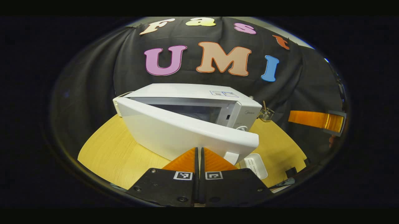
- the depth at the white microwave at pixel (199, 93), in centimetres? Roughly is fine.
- 30 cm.
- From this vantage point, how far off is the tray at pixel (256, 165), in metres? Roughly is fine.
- 0.28 m.
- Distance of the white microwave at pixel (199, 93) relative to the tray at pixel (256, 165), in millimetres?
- 356 mm.
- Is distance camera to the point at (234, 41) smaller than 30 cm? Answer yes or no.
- No.
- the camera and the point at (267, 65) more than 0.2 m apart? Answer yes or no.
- Yes.
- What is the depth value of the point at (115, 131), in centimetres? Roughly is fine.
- 38 cm.
